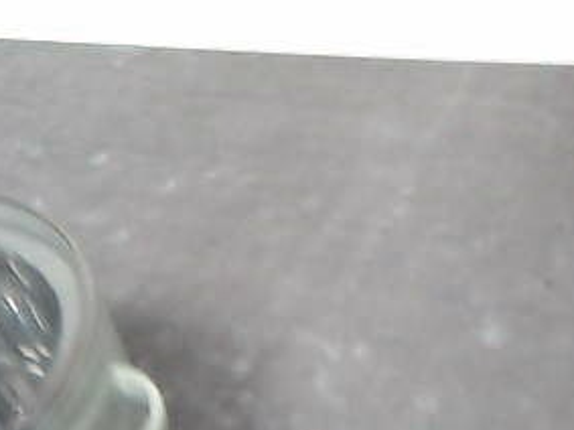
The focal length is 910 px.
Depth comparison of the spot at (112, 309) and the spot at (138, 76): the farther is the spot at (138, 76).
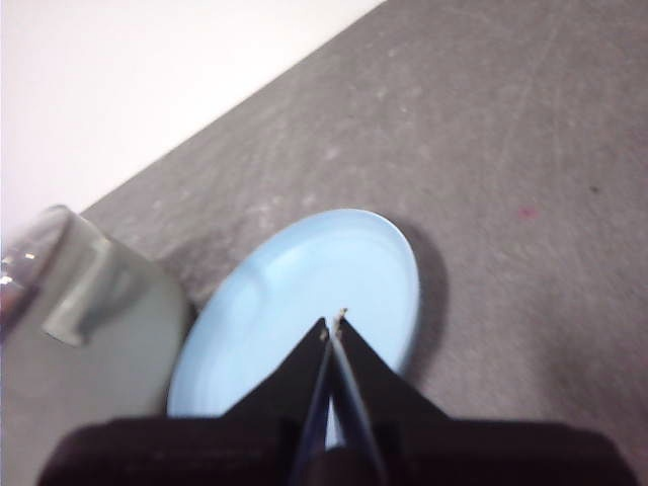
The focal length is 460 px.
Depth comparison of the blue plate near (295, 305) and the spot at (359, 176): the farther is the spot at (359, 176).
